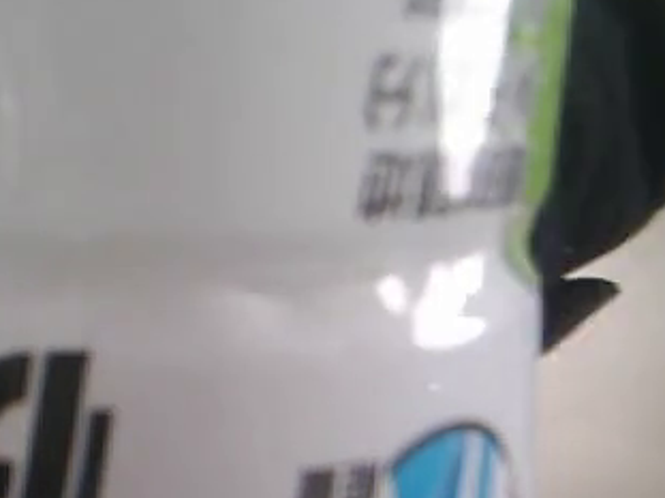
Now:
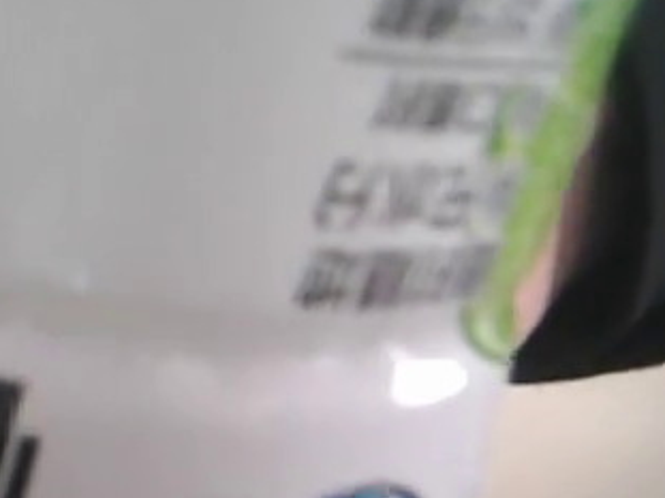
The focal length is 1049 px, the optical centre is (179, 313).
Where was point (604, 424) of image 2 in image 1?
[576, 458]
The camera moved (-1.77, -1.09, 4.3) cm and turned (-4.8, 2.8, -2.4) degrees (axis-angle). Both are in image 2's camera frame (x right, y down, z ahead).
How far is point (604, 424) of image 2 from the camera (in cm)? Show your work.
Same point in image 1: (576, 458)
Lens distortion: small
With the camera's turn undone = (576, 458) rotated by (4.8, -2.8, 2.4) degrees = (511, 383)
Shift in x = 511 - 604 = -93 px
Pixels from centre = 511 - 179 = 332 px
Depth = (focal length × move right - pixels from centre × move ahead) / shift = (1049 × (-1.77) - 332 × 4.3) / (-93) = (-1856.73 - 1427.6) / (-93) = -3284.33 / (-93) = 35.3 cm
